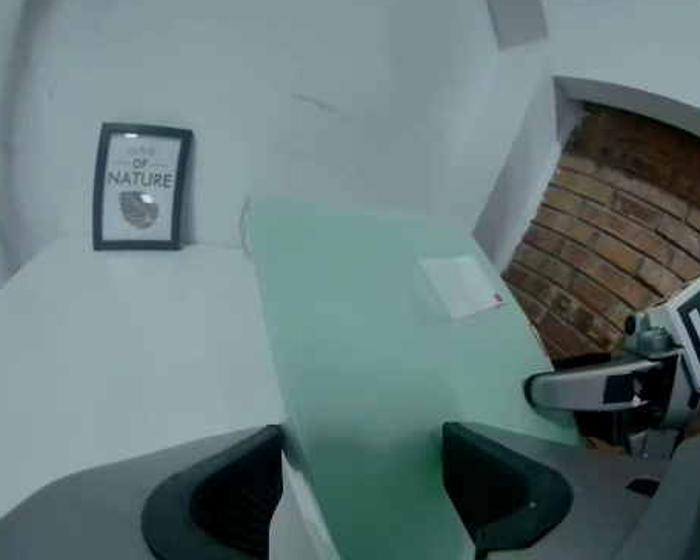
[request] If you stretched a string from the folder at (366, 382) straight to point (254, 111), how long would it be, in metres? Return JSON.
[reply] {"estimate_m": 0.462}
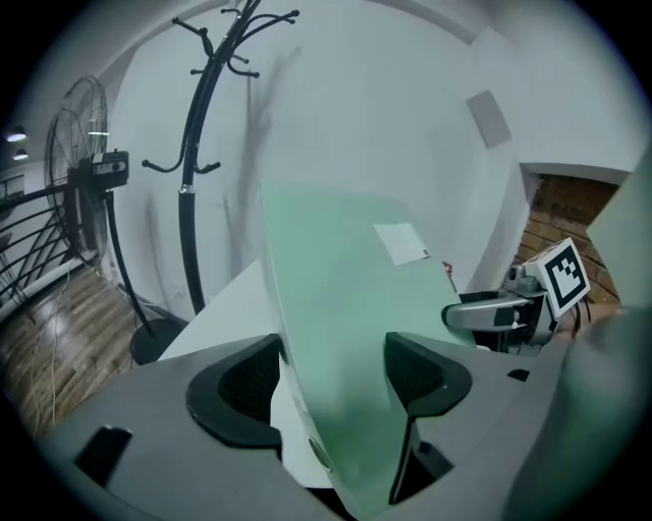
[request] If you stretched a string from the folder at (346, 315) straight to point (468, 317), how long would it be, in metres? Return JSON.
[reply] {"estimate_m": 0.136}
